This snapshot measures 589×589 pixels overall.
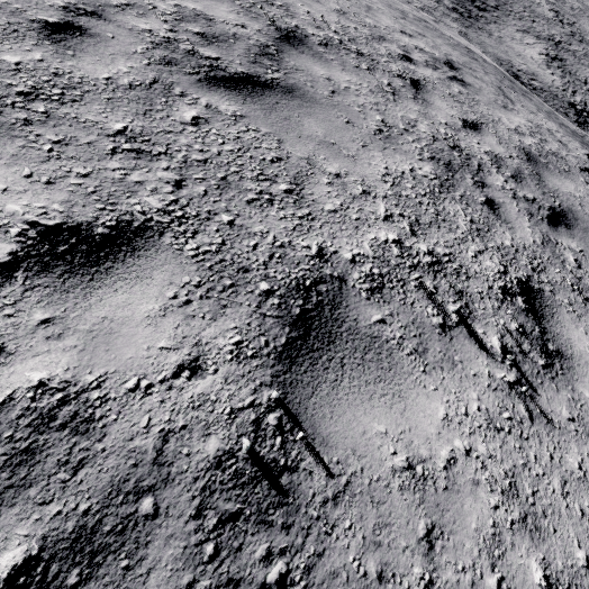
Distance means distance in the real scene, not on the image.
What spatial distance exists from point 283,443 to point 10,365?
41.2 inches

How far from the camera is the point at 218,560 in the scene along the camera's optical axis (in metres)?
1.15

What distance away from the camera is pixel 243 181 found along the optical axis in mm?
2425

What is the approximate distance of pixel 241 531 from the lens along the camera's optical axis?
1224 mm

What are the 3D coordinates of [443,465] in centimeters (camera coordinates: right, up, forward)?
(72, -83, 172)

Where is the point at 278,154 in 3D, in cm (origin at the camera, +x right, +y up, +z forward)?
(-13, 107, 281)

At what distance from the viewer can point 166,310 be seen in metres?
1.61

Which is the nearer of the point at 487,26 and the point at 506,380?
the point at 506,380

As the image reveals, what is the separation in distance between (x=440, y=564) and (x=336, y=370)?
892mm

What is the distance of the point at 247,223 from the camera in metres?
2.19

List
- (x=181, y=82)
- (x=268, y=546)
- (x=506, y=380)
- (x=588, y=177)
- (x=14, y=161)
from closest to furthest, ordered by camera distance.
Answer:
1. (x=268, y=546)
2. (x=14, y=161)
3. (x=506, y=380)
4. (x=181, y=82)
5. (x=588, y=177)

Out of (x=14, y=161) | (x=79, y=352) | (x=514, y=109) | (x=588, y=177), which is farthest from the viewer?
(x=514, y=109)

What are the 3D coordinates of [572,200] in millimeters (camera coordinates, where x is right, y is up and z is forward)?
(4056, 1359, 5393)

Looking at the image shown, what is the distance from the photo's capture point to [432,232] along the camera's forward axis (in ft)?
10.1

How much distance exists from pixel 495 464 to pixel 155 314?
1.86 metres

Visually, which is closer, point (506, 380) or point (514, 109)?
point (506, 380)

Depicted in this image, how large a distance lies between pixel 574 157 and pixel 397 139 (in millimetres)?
5567

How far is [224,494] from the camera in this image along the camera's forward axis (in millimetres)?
1269

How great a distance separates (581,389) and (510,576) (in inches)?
63.8

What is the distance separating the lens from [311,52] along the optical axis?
451cm

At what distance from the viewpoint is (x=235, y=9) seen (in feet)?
14.0

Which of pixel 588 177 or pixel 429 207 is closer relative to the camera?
pixel 429 207

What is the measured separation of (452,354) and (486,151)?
405 cm
